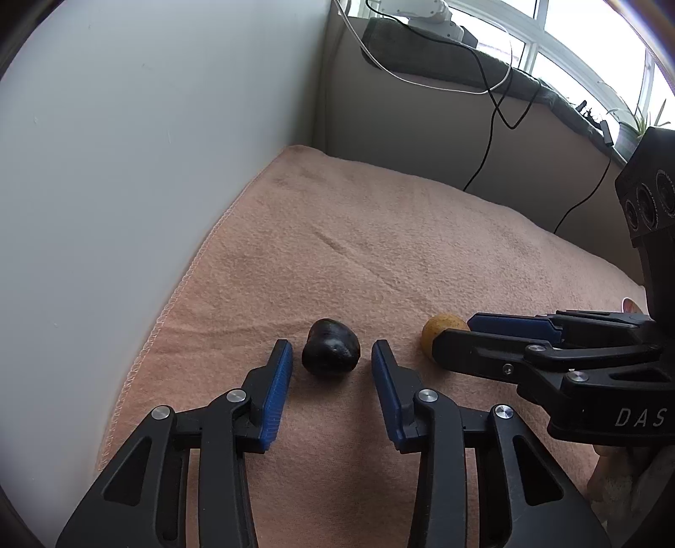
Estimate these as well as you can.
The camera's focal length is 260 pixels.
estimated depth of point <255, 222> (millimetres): 172
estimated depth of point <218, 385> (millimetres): 102
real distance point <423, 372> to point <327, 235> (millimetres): 109
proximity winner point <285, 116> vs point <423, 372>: point <423, 372>
